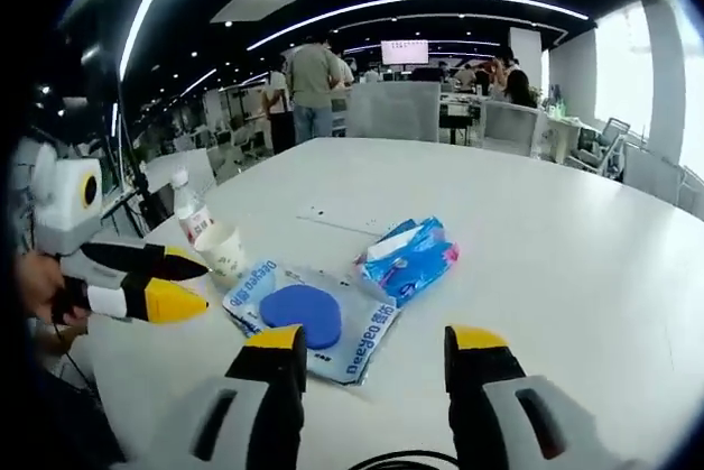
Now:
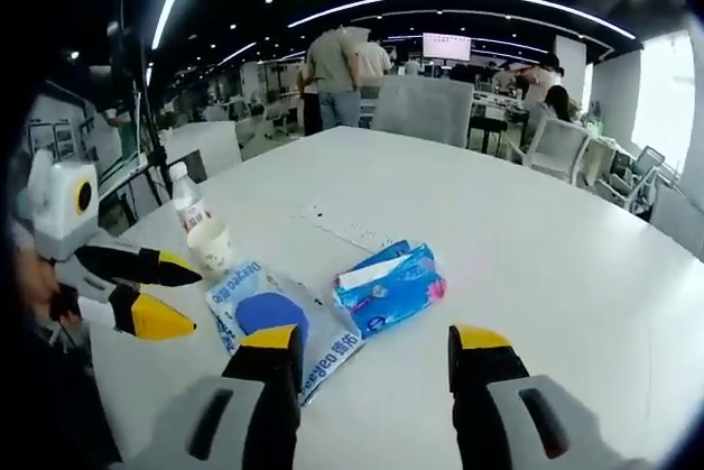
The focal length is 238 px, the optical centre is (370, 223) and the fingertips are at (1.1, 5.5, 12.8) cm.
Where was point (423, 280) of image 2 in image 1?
[436, 248]
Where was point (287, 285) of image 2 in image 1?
[308, 275]
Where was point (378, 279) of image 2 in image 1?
[400, 249]
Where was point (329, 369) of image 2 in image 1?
[375, 339]
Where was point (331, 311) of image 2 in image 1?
[359, 288]
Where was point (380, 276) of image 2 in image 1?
[401, 246]
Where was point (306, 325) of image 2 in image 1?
[337, 307]
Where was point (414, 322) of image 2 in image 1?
[438, 287]
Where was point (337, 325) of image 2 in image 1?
[369, 300]
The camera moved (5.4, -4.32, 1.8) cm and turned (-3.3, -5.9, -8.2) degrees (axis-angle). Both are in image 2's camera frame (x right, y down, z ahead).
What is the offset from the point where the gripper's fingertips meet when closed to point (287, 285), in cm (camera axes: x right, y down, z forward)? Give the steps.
In image 1: (308, 275)
Lens distortion: too large to triangulate
Depth ≈ 30.7 cm
Right of the camera ≈ -11.5 cm
Down from the camera ≈ 8.6 cm
From the fingertips = (right, down, depth) - fingertips = (-11.5, 8.6, 30.7) - (1.1, 5.5, 12.8) = (-12.6, 3.1, 17.9) cm
Would the fingertips close on that exact spot? no
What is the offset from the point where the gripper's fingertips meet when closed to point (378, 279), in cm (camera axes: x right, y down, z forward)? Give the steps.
In image 1: (400, 249)
Lens distortion: small
Corrected for the turn = (400, 249) rotated by (3.3, 5.9, 8.2) degrees = (422, 241)
Parallax in x = 422 - 378 = 44 px
Pixels from centre = 422 - 370 = 52 px
Depth = (focal length * move right - pixels from centre * move ahead) / parallax = (238 * 5.4 - 52 * 1.8) / 44 = (1285.2 - 93.6) / 44 = 1191.6 / 44 = 27.1 cm
Right of the camera ≈ 0.9 cm
Down from the camera ≈ 6.6 cm
From the fingertips = (right, down, depth) - fingertips = (0.9, 6.6, 27.1) - (1.1, 5.5, 12.8) = (-0.2, 1.1, 14.3) cm
Would the fingertips close on that exact spot? no
